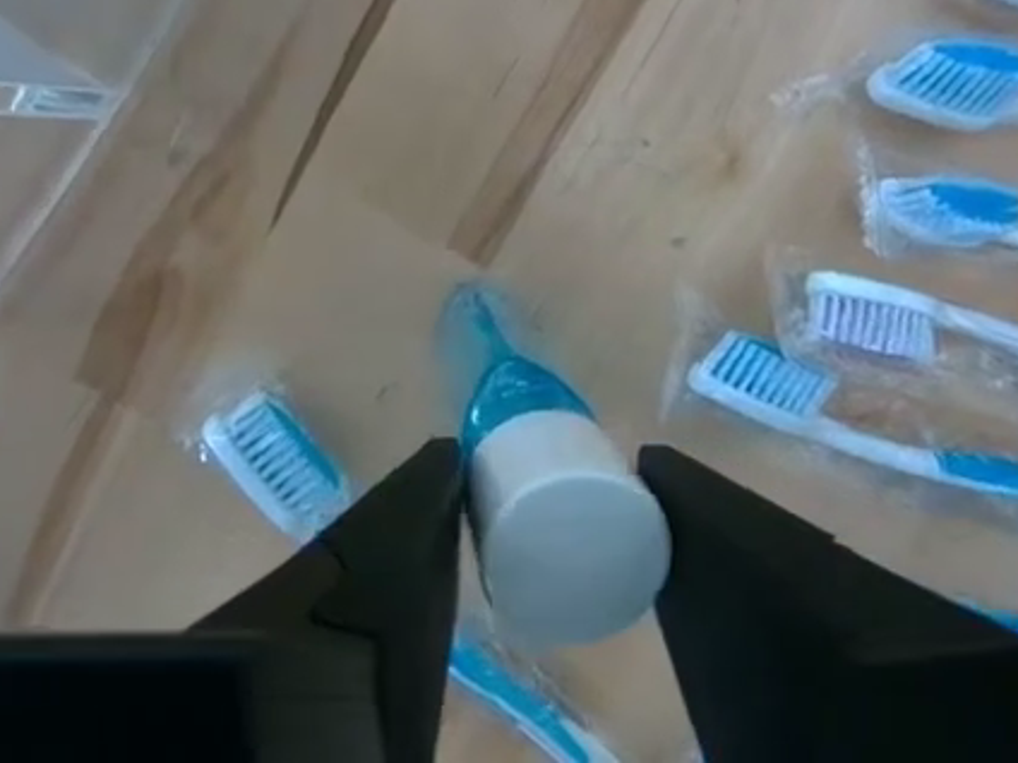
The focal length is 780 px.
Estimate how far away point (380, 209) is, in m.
0.17
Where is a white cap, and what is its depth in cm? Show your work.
Location: (572, 536)
Edges: (556, 411), (587, 642)
Apparent span = √((587 − 556)² + (642 − 411)²) = 233 px
Actual span ≈ 2.8 cm
Depth = focal length × actual span / apparent span = 780 × 2.8 / 233 = 9.4 cm
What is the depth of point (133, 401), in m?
0.17
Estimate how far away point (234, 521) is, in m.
0.18
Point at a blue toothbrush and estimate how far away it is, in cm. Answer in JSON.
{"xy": [949, 212], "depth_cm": 16.5}
